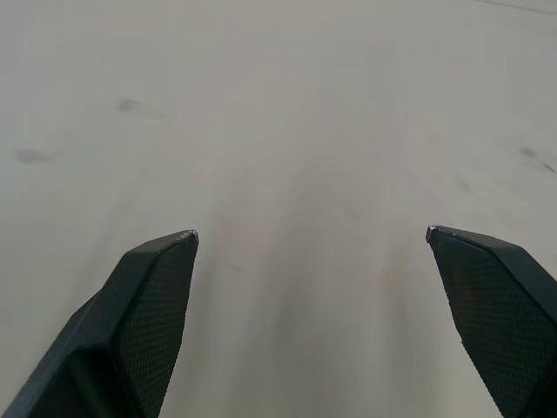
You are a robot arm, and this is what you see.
From the camera's point of view, how much farther is the spot at pixel x=363, y=282 than the spot at pixel x=178, y=295? -> 0.050 metres.
From the camera's point of view, how much farther is the spot at pixel x=270, y=277 than the spot at pixel x=517, y=357? -> 0.074 metres.
From the camera's point of view, how much farther is the spot at pixel x=384, y=272 than the spot at pixel x=452, y=271? -> 0.048 metres.
What distance is the spot at pixel x=136, y=390 from the camera at? -> 0.061 metres.
Using depth, how far is the spot at pixel x=136, y=390 from the spot at pixel x=270, y=277? -> 0.081 metres.
